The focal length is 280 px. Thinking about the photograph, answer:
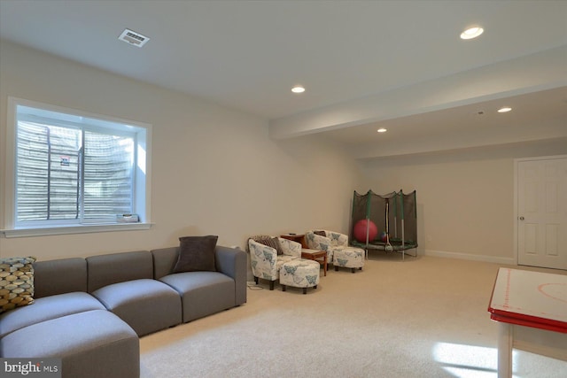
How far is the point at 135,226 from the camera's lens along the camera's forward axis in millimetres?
3355

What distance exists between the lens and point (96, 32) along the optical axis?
2.38 meters

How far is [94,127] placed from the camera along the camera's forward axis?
3.33m

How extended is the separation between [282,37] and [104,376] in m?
2.79

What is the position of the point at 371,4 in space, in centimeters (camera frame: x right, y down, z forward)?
(62, -131, 201)

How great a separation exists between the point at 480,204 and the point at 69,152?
7.35 meters

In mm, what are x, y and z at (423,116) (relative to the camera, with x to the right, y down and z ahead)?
(2278, -1186, 4641)

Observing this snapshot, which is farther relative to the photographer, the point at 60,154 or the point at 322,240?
the point at 322,240

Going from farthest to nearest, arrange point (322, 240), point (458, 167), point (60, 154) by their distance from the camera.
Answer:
point (458, 167) → point (322, 240) → point (60, 154)

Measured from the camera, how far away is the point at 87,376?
1.73 m

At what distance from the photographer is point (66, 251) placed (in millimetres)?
2904

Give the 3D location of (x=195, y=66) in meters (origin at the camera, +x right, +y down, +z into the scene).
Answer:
(-0.93, -1.29, 3.00)

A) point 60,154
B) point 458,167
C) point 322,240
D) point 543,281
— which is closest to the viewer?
point 543,281

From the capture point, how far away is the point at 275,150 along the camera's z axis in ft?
16.8

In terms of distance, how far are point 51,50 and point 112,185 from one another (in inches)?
59.0

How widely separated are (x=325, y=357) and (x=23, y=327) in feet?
7.15

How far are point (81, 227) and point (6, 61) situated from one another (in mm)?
1667

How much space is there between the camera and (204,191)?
4047 mm

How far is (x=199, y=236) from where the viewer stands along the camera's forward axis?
11.9 ft

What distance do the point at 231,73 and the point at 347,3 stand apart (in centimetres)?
153

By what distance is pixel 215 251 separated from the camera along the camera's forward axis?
364 centimetres

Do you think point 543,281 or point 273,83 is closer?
point 543,281

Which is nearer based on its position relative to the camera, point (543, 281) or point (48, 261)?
point (543, 281)
